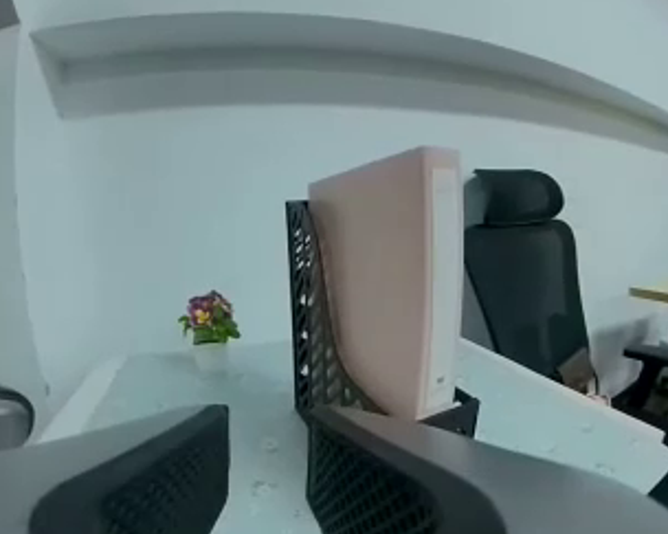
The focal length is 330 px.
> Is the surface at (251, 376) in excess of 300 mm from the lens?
yes
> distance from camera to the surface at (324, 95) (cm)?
roughly 79.1 cm
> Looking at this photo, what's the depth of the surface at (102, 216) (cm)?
roughly 64.1 cm
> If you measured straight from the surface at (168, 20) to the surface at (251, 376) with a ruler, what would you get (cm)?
roughly 74.5 cm
